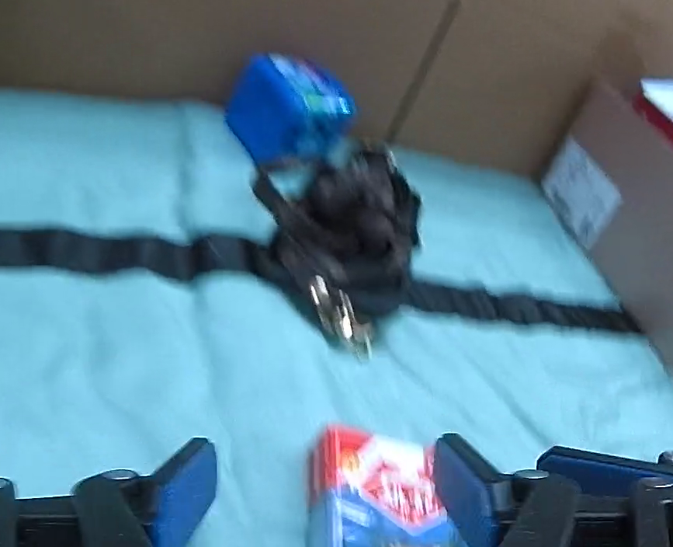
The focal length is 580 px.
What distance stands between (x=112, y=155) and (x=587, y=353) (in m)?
0.303

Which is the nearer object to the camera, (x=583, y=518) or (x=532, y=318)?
(x=583, y=518)

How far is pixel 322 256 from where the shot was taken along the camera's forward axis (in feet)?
0.884

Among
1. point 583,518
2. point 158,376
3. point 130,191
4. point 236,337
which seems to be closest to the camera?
point 583,518

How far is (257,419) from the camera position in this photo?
0.687 feet

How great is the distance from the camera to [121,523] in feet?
0.260

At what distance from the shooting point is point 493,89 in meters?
0.427

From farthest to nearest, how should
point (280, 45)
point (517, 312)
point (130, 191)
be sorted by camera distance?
point (280, 45) → point (517, 312) → point (130, 191)

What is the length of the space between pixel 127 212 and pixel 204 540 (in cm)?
16.9

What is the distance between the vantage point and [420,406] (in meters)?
0.247

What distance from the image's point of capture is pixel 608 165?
0.417 meters

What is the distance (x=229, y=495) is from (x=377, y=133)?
31.8 cm

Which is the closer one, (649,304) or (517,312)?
(517,312)

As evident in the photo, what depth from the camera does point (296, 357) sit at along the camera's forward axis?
0.786 ft

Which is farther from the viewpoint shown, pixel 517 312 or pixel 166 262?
pixel 517 312

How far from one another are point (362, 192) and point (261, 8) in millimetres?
139

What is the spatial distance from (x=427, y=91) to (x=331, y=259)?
206 millimetres

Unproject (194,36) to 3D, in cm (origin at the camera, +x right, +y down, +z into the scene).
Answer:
(-9.0, -15.2, 34.2)

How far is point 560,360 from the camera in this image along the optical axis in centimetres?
31.4

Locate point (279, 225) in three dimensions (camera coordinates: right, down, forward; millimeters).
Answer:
(-27, -23, 274)

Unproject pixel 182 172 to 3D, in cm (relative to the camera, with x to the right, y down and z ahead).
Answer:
(-8.6, -5.7, 31.6)

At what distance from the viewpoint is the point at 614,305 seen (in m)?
0.391

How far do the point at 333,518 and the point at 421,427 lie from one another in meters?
0.080
